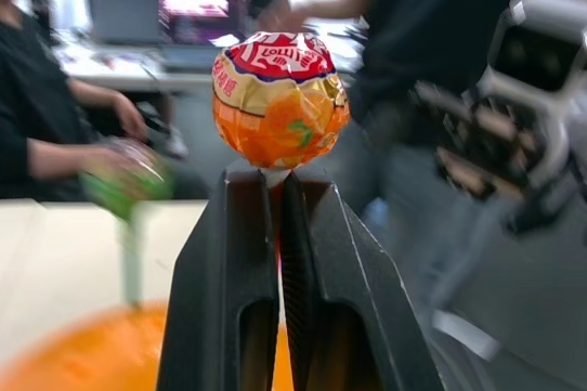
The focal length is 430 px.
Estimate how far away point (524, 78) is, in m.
0.24
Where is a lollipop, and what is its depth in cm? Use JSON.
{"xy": [279, 96], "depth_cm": 7.8}
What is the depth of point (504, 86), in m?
0.25
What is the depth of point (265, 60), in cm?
8.3
